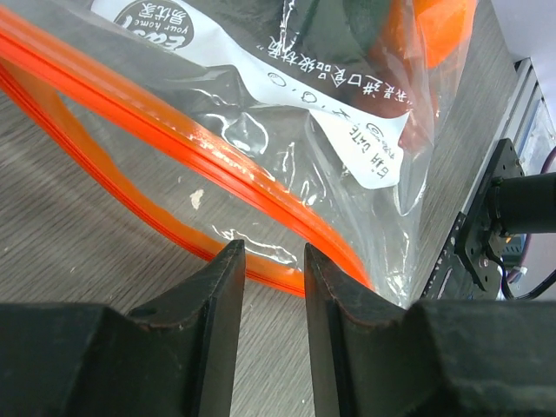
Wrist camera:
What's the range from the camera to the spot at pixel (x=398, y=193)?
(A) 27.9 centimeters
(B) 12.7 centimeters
(A)
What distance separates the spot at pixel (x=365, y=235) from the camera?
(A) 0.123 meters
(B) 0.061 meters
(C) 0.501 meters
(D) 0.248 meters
(D)
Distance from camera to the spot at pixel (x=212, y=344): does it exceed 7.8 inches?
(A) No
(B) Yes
(A)
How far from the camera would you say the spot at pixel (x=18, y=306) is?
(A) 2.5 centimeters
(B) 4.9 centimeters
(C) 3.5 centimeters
(C)
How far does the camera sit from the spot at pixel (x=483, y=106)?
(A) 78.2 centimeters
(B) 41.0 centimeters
(B)
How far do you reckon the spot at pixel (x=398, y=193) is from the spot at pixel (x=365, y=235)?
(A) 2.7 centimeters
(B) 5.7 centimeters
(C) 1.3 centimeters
(B)
